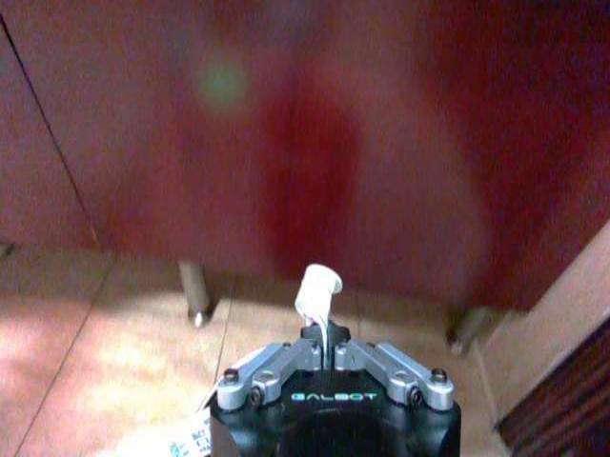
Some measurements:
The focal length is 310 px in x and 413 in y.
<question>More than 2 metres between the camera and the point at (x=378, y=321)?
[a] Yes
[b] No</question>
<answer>[b] No</answer>
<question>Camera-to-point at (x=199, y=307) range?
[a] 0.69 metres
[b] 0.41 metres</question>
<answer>[a] 0.69 metres</answer>
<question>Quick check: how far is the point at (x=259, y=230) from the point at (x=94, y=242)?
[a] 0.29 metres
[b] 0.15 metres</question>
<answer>[a] 0.29 metres</answer>
